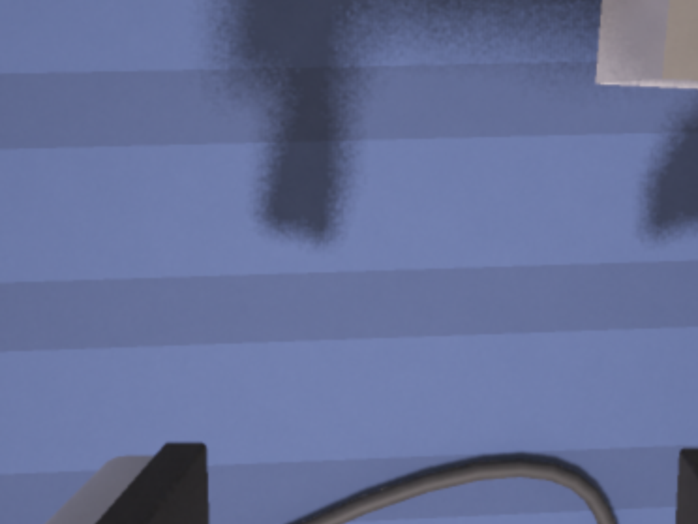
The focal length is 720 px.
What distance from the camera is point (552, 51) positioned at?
15.8 cm

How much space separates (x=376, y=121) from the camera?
6.50 inches

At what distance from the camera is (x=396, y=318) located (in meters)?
0.175

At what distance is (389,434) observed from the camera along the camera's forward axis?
182 mm

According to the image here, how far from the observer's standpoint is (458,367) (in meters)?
0.177

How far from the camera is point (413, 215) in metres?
0.169
